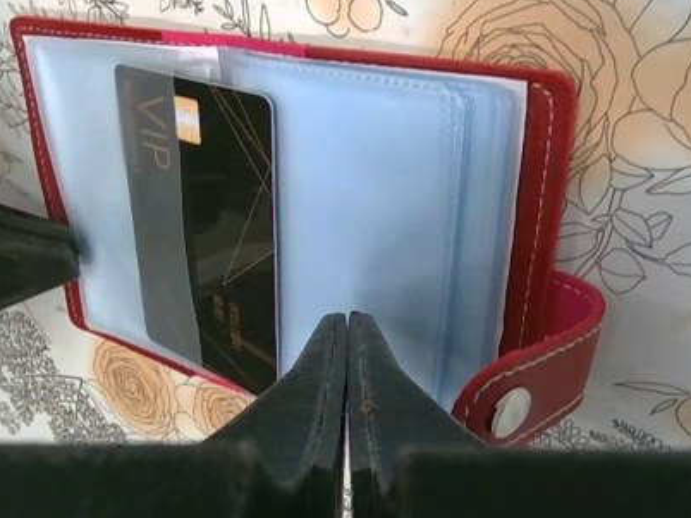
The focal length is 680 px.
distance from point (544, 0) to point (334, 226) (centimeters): 6.6
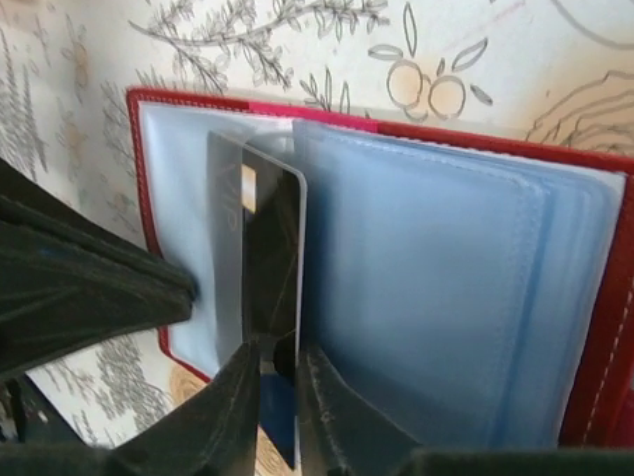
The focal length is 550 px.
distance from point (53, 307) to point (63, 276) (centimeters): 1.6
